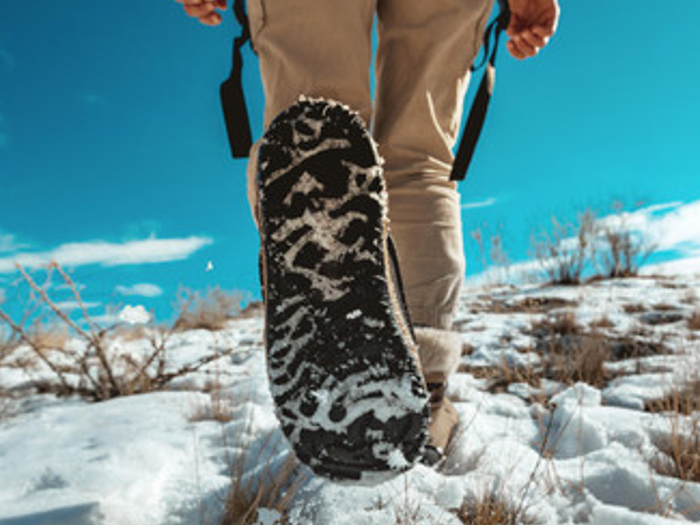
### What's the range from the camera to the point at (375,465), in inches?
around 19.6 in

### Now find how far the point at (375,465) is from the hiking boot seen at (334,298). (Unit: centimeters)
around 12.9 cm

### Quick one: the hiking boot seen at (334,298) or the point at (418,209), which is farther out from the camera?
the point at (418,209)

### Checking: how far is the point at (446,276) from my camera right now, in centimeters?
around 61.7 cm

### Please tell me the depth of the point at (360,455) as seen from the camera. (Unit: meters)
around 0.496 m

